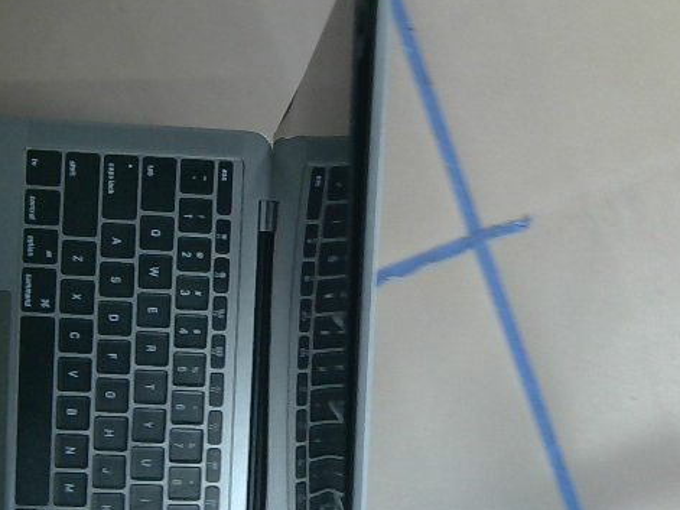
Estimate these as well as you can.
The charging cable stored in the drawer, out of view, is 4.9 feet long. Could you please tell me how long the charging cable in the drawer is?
The charging cable is 4.9 feet long.

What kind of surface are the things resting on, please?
A plain, light beige surface

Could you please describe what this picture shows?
An open silver laptop with black keys, seen sideways, rests on a pale surface marked with crossing strips of blue tape.

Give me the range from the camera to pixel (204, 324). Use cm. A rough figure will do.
32 centimetres, roughly.

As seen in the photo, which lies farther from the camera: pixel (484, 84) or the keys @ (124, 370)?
Pixel (484, 84) is the more distant one.

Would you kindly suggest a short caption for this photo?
An open laptop beside a cross of blue tape.

